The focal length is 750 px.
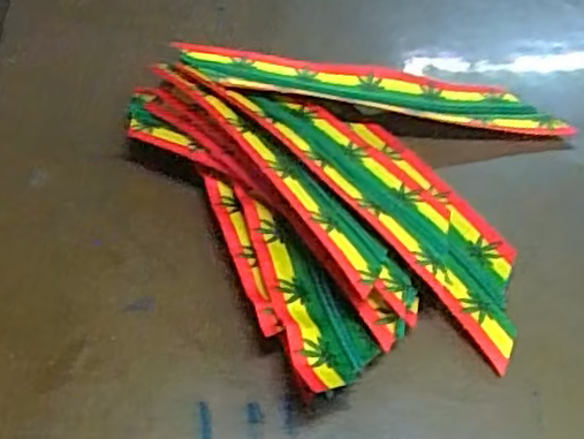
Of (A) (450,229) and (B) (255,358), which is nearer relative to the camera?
(B) (255,358)

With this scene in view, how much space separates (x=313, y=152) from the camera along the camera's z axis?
31.9 cm

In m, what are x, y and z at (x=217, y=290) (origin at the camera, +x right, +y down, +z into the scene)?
(-0.030, 0.028, 0.298)

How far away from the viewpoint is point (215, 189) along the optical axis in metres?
0.324

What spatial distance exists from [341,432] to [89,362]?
9.7cm

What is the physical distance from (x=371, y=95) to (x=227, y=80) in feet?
0.233

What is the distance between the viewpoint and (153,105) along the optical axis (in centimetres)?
35.7

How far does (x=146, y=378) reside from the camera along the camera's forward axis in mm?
274

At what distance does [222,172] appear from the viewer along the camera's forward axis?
32.6 cm

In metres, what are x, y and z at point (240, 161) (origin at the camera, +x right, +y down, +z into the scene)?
(-0.022, -0.025, 0.324)

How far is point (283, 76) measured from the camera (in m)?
0.365

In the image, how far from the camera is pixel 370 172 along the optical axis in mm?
319

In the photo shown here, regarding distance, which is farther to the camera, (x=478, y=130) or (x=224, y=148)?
(x=478, y=130)

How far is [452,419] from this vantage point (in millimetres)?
261

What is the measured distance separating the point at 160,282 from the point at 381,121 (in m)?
0.130

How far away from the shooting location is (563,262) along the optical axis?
1.043 ft

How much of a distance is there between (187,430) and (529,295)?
0.468 ft

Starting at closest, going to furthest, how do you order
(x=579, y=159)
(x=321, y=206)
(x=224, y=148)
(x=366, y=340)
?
(x=366, y=340)
(x=321, y=206)
(x=224, y=148)
(x=579, y=159)

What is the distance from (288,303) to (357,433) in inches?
2.02

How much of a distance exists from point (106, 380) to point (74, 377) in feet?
0.039

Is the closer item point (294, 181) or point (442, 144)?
point (294, 181)

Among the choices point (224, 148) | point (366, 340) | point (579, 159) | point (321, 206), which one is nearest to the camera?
point (366, 340)

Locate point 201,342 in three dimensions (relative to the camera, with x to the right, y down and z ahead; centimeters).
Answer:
(-3.4, 4.6, 28.4)
